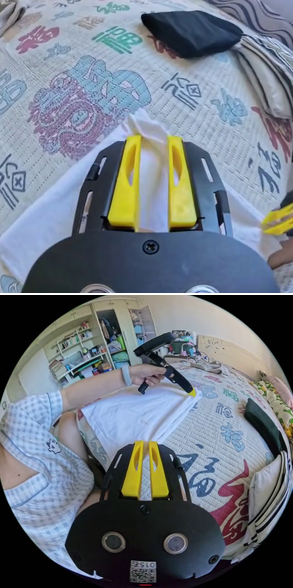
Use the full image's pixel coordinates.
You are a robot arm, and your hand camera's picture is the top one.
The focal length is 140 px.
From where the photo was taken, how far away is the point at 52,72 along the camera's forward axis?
0.225m

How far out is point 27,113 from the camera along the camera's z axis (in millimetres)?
192

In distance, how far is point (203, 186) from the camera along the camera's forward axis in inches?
3.04

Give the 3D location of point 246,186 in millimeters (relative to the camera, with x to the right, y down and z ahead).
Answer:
(177, 74, 216)

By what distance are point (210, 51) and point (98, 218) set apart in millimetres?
411

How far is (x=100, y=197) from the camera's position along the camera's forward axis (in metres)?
0.074

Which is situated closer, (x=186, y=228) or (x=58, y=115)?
(x=186, y=228)

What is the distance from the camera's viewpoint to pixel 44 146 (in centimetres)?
18.3

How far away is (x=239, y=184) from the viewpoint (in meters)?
0.216

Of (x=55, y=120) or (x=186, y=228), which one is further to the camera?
(x=55, y=120)

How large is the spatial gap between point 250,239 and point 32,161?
37.8 centimetres

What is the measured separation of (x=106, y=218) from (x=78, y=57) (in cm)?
30.3

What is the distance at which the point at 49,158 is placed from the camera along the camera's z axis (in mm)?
180

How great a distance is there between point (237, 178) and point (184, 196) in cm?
20.2

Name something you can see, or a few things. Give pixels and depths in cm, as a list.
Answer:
- white t-shirt (54,210): 16.3 cm
- folded black garment (191,30): 28.5 cm

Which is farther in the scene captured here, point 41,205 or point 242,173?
point 242,173

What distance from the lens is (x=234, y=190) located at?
209mm

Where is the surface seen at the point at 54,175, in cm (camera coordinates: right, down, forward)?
(-12.5, 4.2, 17.5)
